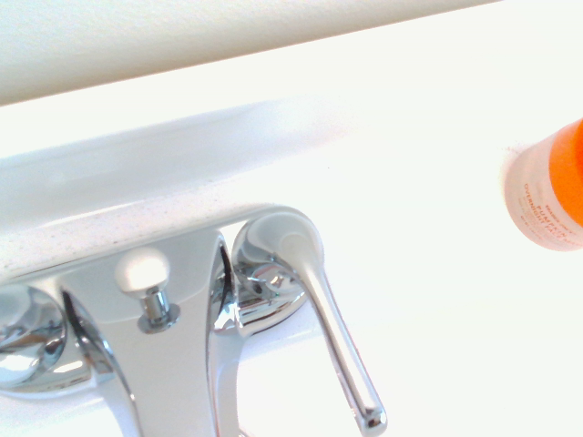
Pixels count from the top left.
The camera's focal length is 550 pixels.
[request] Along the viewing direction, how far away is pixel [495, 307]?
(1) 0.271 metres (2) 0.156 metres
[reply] 1
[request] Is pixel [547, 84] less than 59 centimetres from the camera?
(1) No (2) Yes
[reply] 2
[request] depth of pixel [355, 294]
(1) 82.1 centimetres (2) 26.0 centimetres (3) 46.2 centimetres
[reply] 2
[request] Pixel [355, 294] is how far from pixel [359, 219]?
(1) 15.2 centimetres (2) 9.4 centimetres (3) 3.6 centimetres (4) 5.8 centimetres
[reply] 3
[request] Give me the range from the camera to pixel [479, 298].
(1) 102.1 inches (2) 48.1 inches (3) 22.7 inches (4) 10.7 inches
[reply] 4
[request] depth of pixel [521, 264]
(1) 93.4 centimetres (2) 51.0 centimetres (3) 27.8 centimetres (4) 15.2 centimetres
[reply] 3
